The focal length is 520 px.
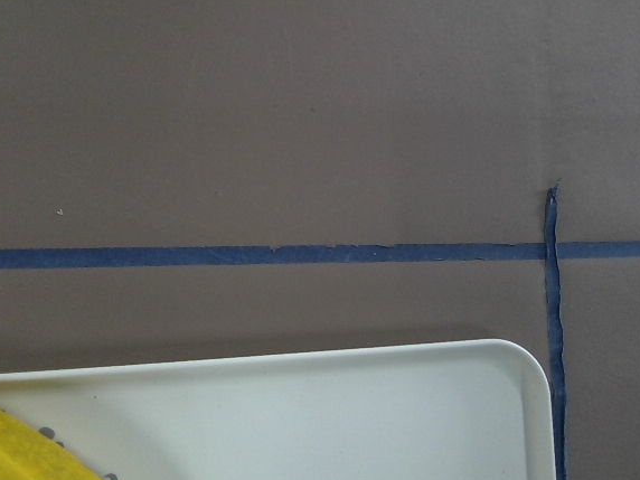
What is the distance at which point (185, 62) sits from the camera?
0.28 m

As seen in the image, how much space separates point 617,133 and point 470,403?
0.19 meters

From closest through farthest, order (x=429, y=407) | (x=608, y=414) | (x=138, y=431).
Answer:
(x=138, y=431)
(x=429, y=407)
(x=608, y=414)

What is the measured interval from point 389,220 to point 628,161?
0.528ft

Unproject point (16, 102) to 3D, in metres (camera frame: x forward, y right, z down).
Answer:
(0.267, -0.156, -0.071)

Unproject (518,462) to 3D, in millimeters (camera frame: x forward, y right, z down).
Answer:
(296, 113, 127)

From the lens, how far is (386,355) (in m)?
0.29

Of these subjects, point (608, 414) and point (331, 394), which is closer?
point (331, 394)

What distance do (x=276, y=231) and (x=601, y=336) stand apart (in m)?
0.21

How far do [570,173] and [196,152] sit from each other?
0.22m

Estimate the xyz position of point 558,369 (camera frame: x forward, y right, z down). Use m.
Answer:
(0.308, 0.142, 0.077)

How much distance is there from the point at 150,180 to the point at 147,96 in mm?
45

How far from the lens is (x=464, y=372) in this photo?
0.965 ft

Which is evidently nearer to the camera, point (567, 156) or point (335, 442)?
point (335, 442)

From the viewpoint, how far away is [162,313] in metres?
0.27

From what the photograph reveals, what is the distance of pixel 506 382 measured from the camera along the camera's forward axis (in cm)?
29.8

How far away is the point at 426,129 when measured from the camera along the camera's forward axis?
0.30 m

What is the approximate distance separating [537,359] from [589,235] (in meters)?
0.08

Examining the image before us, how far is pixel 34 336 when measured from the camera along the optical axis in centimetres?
26.1

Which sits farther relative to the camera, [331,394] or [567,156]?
[567,156]

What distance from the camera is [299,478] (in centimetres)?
27.6

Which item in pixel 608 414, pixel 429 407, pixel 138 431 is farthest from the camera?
pixel 608 414

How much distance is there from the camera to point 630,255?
12.65 inches
